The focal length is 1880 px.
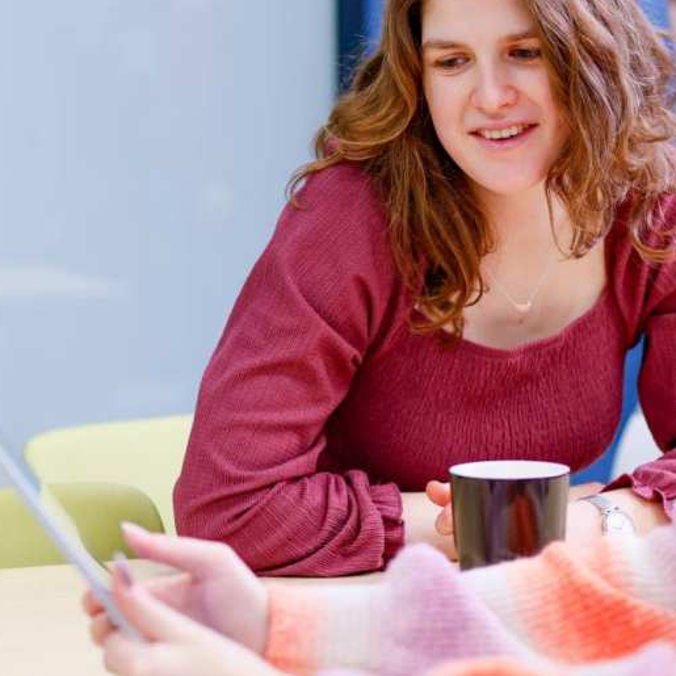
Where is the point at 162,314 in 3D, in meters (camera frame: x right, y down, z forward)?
(-0.35, -0.05, 3.75)

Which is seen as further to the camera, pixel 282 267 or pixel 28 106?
pixel 28 106

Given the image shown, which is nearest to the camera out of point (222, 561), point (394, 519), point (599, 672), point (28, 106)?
point (599, 672)

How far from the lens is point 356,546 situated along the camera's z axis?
1.68m

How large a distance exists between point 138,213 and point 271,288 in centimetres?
196

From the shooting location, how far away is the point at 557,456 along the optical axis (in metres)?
1.91

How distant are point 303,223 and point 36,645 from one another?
53cm

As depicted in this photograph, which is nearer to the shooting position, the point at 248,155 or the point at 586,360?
the point at 586,360

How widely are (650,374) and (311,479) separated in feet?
1.35

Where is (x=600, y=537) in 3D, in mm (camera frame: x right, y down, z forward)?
(206, 157, 1474)

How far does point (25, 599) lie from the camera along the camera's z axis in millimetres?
1621

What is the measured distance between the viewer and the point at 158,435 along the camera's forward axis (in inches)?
95.4

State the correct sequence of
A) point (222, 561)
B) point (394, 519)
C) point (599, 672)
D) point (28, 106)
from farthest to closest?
1. point (28, 106)
2. point (394, 519)
3. point (222, 561)
4. point (599, 672)

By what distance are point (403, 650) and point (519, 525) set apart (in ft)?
0.84

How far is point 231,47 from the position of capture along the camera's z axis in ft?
12.3

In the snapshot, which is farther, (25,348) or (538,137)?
(25,348)

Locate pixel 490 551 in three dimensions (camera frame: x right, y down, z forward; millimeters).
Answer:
(119, 168, 1473)

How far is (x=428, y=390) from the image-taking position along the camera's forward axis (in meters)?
1.85

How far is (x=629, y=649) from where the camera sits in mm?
1276

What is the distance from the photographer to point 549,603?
1.30 metres

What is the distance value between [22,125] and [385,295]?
6.50 feet

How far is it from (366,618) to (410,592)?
42 millimetres

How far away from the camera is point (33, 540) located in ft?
6.38
